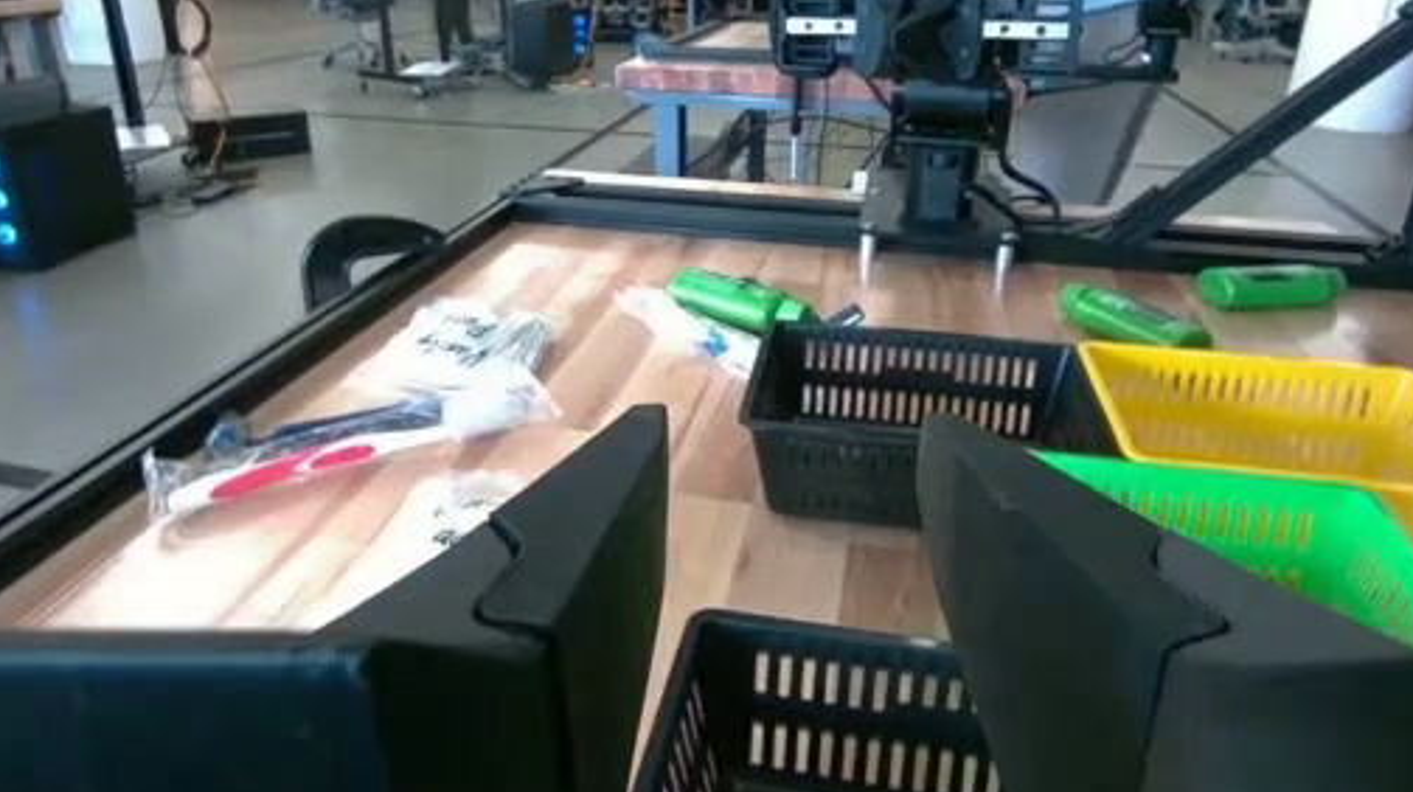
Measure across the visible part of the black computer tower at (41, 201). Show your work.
True span ≈ 44.2 cm
Edges: (25, 121), (55, 264)
Span in pixels = √((55 − 25)² + (264 − 121)²) = 146 px
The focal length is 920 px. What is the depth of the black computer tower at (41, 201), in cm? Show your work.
Distance = focal length × true span ÷ span in pixels = 920 × 44.2 ÷ 146 = 278.5 cm
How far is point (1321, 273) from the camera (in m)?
0.63
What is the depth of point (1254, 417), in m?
0.43
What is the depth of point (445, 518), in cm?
36.1
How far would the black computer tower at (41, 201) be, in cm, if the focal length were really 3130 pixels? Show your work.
Distance = focal length × true span ÷ span in pixels = 3130 × 44.2 ÷ 146 = 947.6 cm
